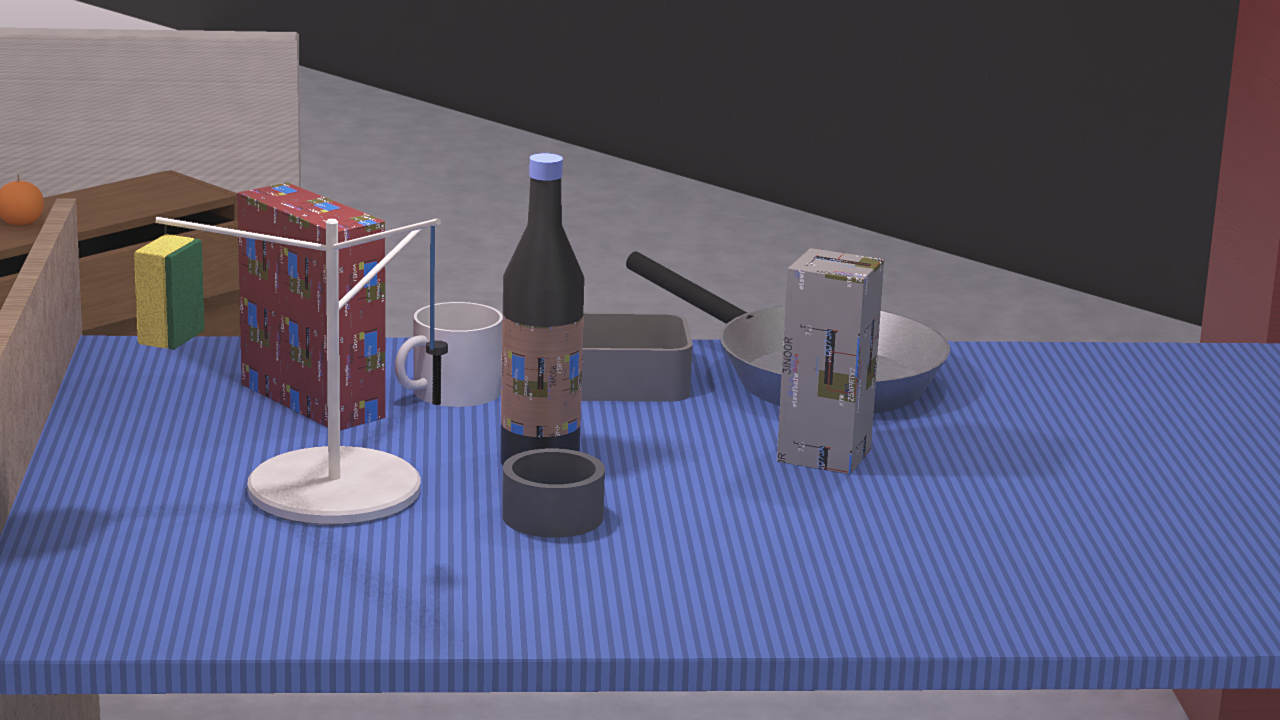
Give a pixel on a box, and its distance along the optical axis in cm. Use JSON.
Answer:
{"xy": [829, 360], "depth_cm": 237.2}

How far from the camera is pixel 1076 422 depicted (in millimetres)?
2550

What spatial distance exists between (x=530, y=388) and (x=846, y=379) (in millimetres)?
299

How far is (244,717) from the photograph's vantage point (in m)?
3.270

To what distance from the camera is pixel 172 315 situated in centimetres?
217.4

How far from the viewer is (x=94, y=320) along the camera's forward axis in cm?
330.2

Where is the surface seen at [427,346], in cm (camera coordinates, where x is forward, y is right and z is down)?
(215.2, -18.2, -1.2)

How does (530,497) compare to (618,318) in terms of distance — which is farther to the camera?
(618,318)

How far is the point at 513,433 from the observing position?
236.8 cm

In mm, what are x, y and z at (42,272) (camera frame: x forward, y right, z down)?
(2433, -579, -85)

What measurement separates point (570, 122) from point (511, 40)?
25.9 cm

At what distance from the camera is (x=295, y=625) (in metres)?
2.063

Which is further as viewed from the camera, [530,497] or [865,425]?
[865,425]

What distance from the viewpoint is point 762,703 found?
11.000 feet

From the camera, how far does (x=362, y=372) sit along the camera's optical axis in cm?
246.2

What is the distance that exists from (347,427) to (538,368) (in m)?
0.242

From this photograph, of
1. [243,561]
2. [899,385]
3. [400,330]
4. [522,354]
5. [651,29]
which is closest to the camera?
[243,561]

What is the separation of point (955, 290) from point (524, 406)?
276.4 cm
